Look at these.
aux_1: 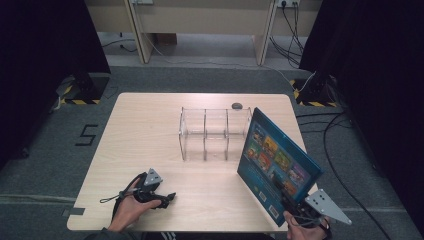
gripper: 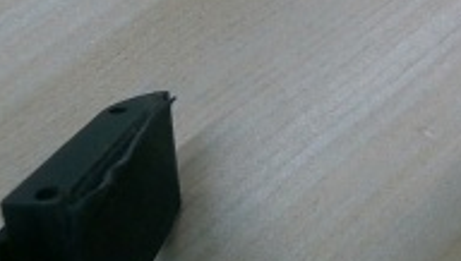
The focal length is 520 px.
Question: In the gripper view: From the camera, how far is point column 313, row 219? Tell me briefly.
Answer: 4.1 in, roughly.

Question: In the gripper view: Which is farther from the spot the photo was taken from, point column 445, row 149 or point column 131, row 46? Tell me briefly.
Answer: That's point column 131, row 46.

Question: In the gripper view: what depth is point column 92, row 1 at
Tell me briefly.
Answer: Roughly 5.1 in.

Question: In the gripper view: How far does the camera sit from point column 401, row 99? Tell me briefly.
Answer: Roughly 4.3 in.

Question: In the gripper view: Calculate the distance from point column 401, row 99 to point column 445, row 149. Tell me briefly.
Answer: Roughly 0.6 in.

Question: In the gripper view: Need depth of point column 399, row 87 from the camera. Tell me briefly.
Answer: It's 4.4 in away.

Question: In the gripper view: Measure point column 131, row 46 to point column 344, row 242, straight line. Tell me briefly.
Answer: It's about 2.6 in.

